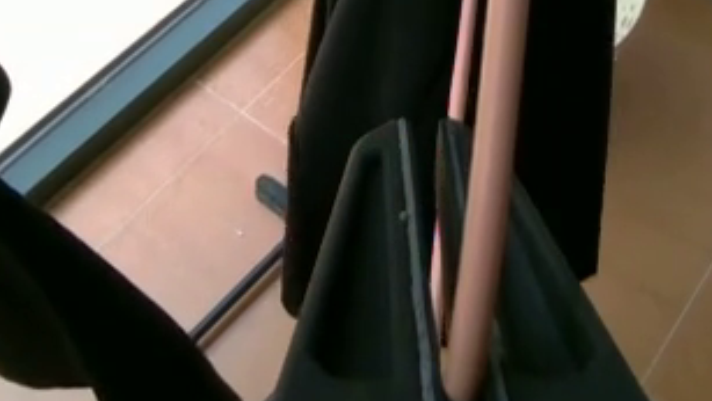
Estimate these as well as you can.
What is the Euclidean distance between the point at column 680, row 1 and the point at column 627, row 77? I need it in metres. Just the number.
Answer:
0.24
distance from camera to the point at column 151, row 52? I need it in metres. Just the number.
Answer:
1.45
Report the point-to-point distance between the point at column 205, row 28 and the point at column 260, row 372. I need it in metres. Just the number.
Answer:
0.68
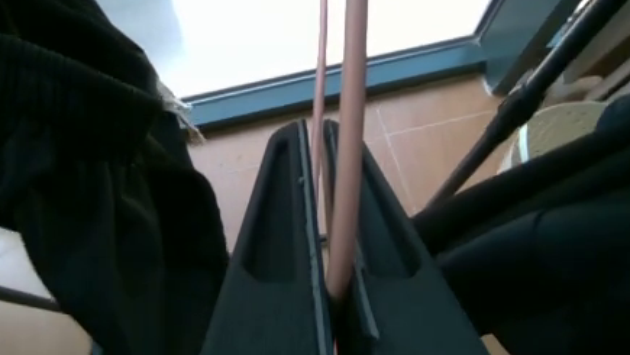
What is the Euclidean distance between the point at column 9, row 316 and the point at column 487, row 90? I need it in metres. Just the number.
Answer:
1.48
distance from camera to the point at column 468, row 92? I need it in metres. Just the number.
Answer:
1.44
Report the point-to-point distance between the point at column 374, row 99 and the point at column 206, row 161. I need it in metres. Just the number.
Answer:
0.53
